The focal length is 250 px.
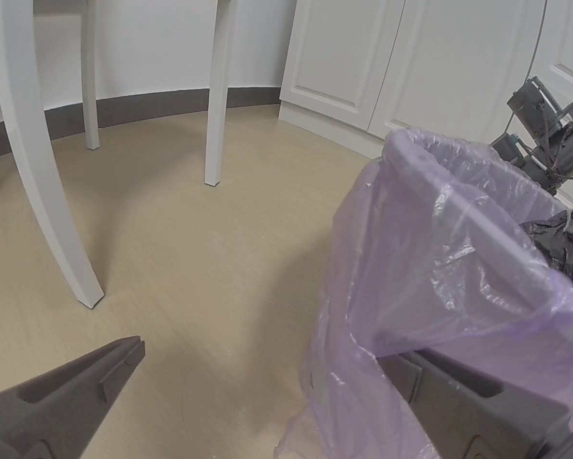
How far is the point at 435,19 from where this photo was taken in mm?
528

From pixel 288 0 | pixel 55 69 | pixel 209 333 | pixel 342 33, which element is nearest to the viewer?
pixel 209 333

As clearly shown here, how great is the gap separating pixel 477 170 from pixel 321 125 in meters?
0.781

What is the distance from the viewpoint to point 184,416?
19.1cm

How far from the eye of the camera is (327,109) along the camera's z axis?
0.855 metres

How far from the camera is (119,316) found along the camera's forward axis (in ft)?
0.802

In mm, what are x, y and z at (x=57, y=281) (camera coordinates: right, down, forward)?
(-296, 74, 243)

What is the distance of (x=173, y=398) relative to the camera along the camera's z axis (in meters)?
0.201

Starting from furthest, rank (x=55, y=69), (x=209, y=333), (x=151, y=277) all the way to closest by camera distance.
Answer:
(x=55, y=69), (x=151, y=277), (x=209, y=333)

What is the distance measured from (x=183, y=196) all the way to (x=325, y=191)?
32.2cm

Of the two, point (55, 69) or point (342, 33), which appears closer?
point (55, 69)

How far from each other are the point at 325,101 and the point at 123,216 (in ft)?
2.548

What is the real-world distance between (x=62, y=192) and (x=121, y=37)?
711 mm

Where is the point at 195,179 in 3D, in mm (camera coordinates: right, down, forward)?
(-194, -108, 509)

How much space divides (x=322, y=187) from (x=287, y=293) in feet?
1.103

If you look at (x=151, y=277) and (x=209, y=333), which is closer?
(x=209, y=333)

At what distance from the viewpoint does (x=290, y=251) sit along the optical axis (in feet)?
1.328

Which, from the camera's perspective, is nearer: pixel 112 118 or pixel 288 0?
pixel 112 118

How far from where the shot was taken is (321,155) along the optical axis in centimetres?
77.1

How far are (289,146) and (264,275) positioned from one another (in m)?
0.533

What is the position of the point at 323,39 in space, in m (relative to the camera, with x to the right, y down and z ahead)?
(0.148, -0.657, 0.744)

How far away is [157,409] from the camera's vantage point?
7.38 inches

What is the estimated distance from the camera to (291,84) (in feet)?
2.934
